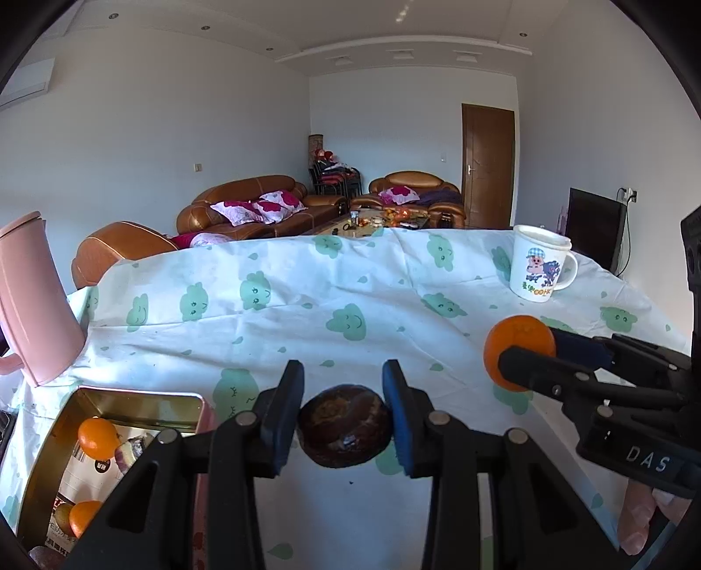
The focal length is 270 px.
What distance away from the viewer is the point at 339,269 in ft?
1.218

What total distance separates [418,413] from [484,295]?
0.323 m

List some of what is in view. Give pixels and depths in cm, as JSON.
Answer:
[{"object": "dark brown fruit", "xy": [345, 432], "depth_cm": 8.7}, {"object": "gold tin", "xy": [132, 397], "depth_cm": 14.4}]

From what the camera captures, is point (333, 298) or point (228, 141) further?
point (228, 141)

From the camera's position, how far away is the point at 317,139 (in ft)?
13.474

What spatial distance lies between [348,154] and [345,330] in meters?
4.557

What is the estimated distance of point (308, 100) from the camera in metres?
3.787

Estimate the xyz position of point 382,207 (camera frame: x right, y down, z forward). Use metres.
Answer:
(0.495, -1.172, 3.238)

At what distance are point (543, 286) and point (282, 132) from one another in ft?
13.789

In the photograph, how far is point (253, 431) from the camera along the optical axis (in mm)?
73

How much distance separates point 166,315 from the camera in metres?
0.313

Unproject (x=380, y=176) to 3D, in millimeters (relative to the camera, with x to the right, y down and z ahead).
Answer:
(624, -2033, 4072)

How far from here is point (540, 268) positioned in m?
0.299

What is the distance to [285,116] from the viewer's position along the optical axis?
133.48 inches

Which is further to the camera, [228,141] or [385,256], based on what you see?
[228,141]

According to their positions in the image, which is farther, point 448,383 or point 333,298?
point 333,298

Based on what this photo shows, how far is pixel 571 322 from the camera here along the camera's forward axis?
27.1cm

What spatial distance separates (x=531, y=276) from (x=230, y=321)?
413 mm
